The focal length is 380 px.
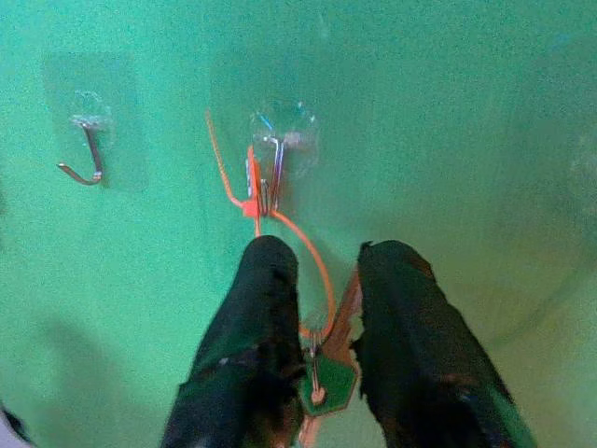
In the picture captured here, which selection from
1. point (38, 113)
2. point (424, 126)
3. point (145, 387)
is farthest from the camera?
point (145, 387)

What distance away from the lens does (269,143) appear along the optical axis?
12.3 cm

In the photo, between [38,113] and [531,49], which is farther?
[38,113]

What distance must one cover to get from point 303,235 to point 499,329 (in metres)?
0.067

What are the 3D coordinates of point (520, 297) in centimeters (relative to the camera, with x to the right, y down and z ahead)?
(6.4, 2.2, 10.8)

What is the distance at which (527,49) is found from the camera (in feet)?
0.293

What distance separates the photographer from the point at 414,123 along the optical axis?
0.342ft

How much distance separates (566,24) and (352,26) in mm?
50

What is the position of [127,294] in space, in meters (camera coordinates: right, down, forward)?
(-0.085, 0.037, 0.185)

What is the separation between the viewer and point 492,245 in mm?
106

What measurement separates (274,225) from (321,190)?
2.2 cm

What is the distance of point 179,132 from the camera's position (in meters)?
0.140

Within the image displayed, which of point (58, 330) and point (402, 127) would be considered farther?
point (58, 330)

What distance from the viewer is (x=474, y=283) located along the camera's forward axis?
0.366 feet

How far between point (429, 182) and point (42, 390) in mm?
276

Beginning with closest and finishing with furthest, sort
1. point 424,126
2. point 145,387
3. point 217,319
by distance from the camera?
point 217,319 < point 424,126 < point 145,387

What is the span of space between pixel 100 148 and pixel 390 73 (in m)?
0.122

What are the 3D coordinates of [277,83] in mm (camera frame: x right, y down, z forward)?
(-7, -42, 117)

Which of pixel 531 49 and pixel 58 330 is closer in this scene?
pixel 531 49

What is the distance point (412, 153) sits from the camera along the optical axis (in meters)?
0.107

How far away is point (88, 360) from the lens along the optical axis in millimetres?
216

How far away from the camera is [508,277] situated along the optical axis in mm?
107
